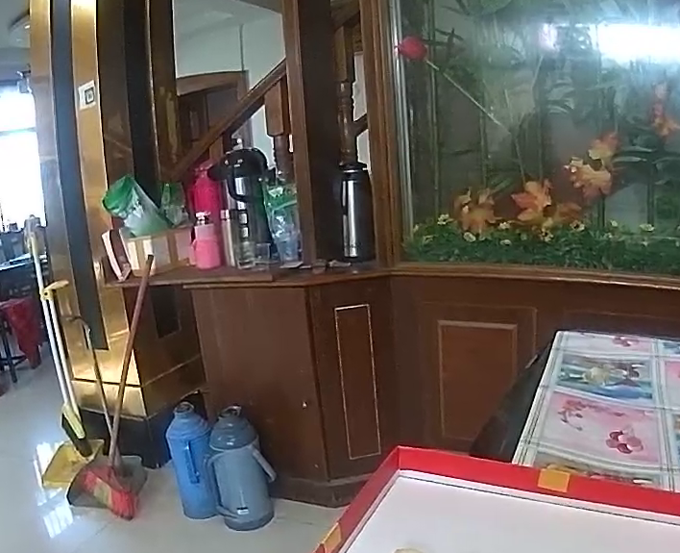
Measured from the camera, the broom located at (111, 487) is 1.83 m away.
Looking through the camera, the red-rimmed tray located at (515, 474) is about 0.44 m away.
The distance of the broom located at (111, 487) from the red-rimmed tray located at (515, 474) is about 1.76 m.
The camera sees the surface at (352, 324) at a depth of 1.68 m.
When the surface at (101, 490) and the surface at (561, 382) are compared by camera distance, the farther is the surface at (101, 490).
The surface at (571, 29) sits 1.40 m from the camera.
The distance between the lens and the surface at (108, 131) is 1.97 m.
